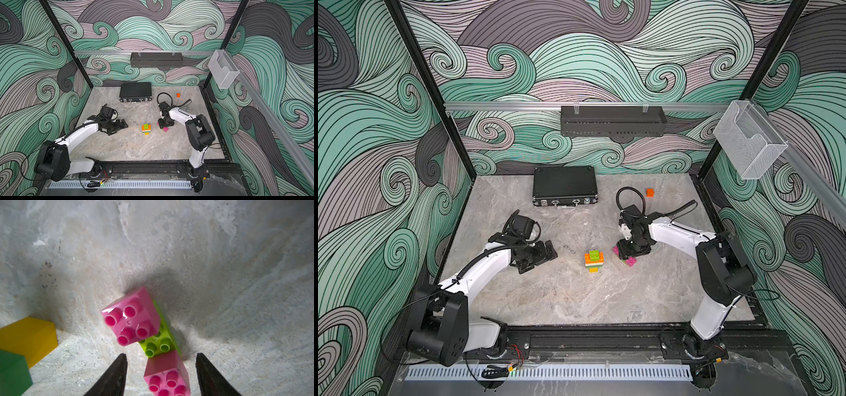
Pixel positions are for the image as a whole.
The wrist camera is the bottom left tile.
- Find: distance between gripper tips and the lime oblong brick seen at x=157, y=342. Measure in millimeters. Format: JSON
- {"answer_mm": 13}
